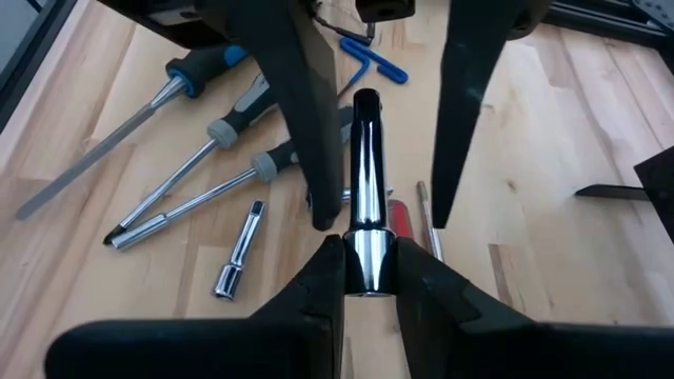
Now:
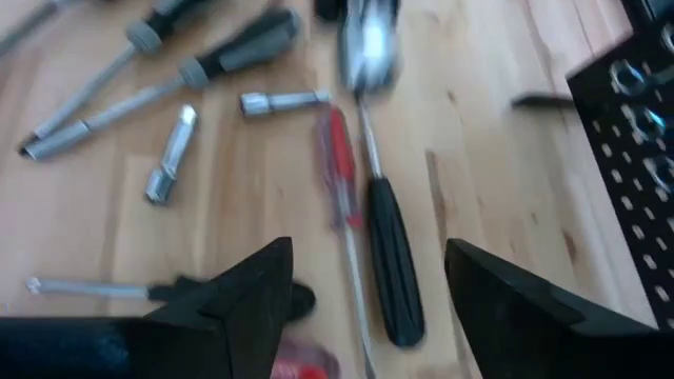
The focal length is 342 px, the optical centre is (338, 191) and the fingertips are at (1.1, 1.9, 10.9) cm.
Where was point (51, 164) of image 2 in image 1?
[130, 254]
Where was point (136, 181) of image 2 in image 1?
[204, 272]
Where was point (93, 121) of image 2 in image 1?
[170, 212]
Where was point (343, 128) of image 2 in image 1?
[406, 221]
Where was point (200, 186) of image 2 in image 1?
[264, 277]
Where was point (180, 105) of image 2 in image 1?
[250, 196]
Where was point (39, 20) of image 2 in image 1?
[138, 122]
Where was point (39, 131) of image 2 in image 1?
[124, 222]
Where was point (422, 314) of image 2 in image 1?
out of view
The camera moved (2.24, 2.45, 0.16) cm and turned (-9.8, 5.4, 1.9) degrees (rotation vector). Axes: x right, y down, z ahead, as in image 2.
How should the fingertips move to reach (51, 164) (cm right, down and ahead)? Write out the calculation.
In image 1: (130, 254)
Lens distortion: small
With the camera's turn undone = (130, 254) rotated by (9.8, -5.4, -1.9) degrees = (89, 205)
Shift in y = 205 - 164 = 41 px
Pixels from centre = 205 - 191 = 14 px
Depth = (focal length * move down - pixels from centre * move ahead) / shift = (342 * 2.45 - 14 * 0.16) / 41 = (837.9 - 2.24) / 41 = 835.66 / 41 = 20.4 cm
Right of the camera ≈ -17.4 cm
Down from the camera ≈ -1.6 cm
Offset = (right, down, depth) - fingertips = (-17.4, -1.6, 20.4) - (1.1, 1.9, 10.9) = (-18.5, -3.5, 9.5) cm
Between the fingers? no
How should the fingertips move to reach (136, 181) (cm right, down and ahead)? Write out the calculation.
In image 1: (204, 272)
Lens distortion: small
With the camera's turn undone = (204, 272) rotated by (9.8, -5.4, -1.9) degrees = (171, 219)
Shift in y = 219 - 181 = 38 px
Pixels from centre = 219 - 191 = 28 px
Depth = (focal length * move down - pixels from centre * move ahead) / shift = (342 * 2.45 - 28 * 0.16) / 38 = (837.9 - 4.48) / 38 = 833.42 / 38 = 21.9 cm
Right of the camera ≈ -13.1 cm
Down from the camera ≈ -0.7 cm
Offset = (right, down, depth) - fingertips = (-13.1, -0.7, 21.9) - (1.1, 1.9, 10.9) = (-14.2, -2.6, 11.0) cm
Between the fingers? no
